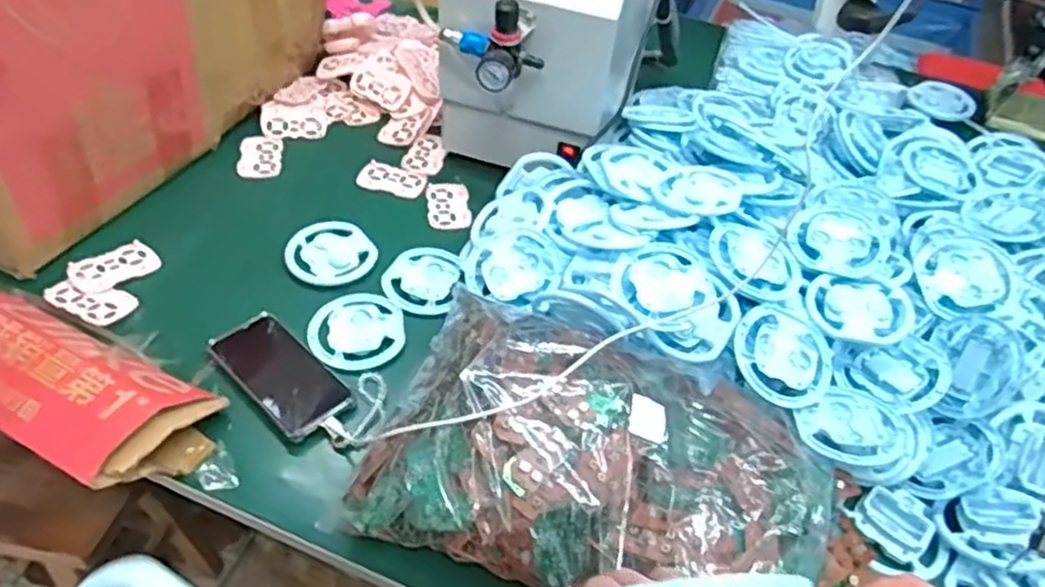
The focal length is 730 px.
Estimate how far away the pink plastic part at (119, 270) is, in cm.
84.2
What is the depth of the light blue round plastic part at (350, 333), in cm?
80.9
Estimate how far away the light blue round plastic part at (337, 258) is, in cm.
89.2
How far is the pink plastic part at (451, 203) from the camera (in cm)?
98.1
